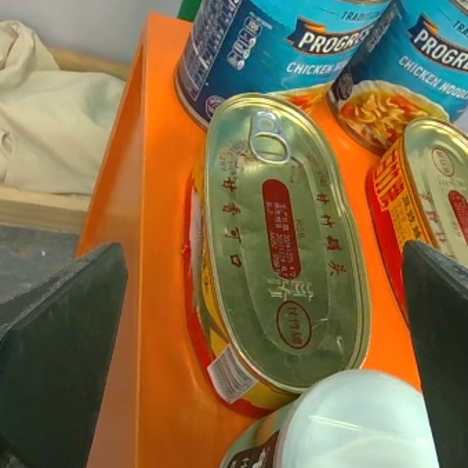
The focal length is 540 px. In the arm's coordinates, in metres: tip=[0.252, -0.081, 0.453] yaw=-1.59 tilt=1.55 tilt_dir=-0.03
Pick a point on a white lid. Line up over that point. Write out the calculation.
White lid: pixel (351, 454)
Spot straight below the gripper: (167, 362)
Gap right in the picture ≈ 0.041 m
Gap up in the picture ≈ -0.043 m
Picture right, in the arm's axes = (cos(yaw), sin(yaw)) = (cos(-1.59), sin(-1.59)) = (-0.019, -1.000)
Picture up, in the arm's axes = (-sin(yaw), cos(yaw)) = (1.000, -0.019)
Move = gap right · picture right + gap up · picture up = 0.041 · (-0.019, -1.000) + (-0.043) · (1.000, -0.019) = (-0.044, -0.040) m
Goal = tip + move = (0.252, -0.081) + (-0.044, -0.040) = (0.208, -0.121) m
Length of the move = √((-0.044)² + (-0.040)²) = 0.059 m
Lined up before the move (within 0.02 m)? 0.059 ≥ 0.02, so no
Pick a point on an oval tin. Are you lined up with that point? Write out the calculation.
Oval tin: pixel (282, 245)
Spot straight below the gripper: (167, 362)
Gap right in the picture ≈ 0.035 m
Gap up in the picture ≈ 0.043 m
Picture right, in the arm's axes = (cos(yaw), sin(yaw)) = (cos(-1.59), sin(-1.59)) = (-0.019, -1.000)
Picture up, in the arm's axes = (-sin(yaw), cos(yaw)) = (1.000, -0.019)
Move = gap right · picture right + gap up · picture up = 0.035 · (-0.019, -1.000) + 0.043 · (1.000, -0.019) = (0.042, -0.036) m
Goal = tip + move = (0.252, -0.081) + (0.042, -0.036) = (0.294, -0.117) m
Length of the move = √(0.042² + (-0.036)²) = 0.055 m
Lined up (within 0.02 m)? 0.055 ≥ 0.02, so no
